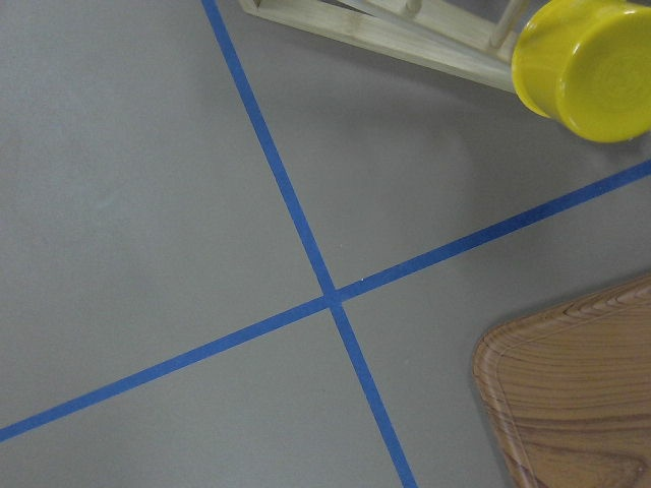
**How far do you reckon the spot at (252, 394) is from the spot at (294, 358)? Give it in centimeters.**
4.4

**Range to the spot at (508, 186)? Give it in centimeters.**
33.6

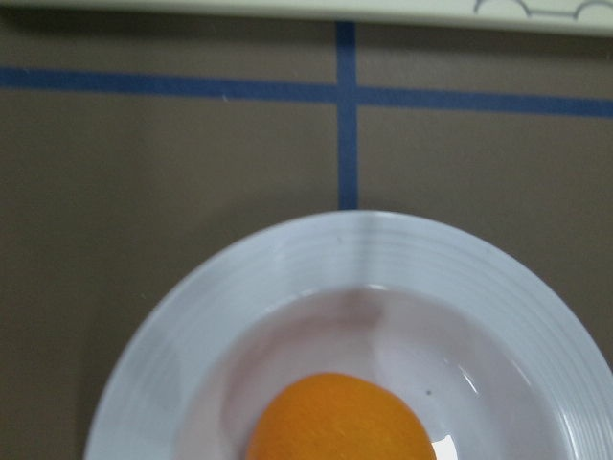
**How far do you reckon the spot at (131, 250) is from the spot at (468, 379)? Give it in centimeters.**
16.6

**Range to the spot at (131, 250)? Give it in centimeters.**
21.1

